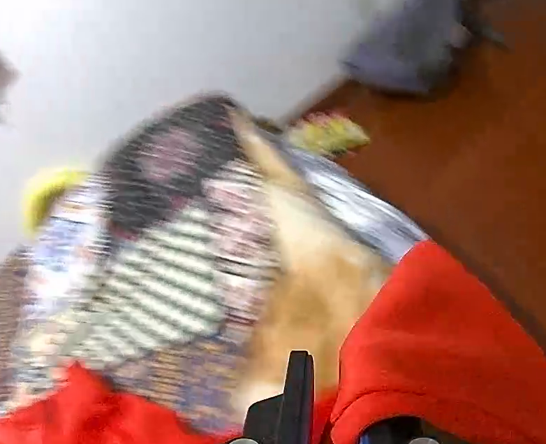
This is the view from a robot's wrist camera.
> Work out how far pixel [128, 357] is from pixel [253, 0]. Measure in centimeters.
123.7 centimeters
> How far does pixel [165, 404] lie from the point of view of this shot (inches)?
14.3 inches
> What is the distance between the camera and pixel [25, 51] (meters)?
1.138 meters
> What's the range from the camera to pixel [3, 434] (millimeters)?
395 millimeters
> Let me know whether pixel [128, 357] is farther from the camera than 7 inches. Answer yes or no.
yes
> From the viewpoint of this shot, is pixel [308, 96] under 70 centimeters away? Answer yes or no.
no
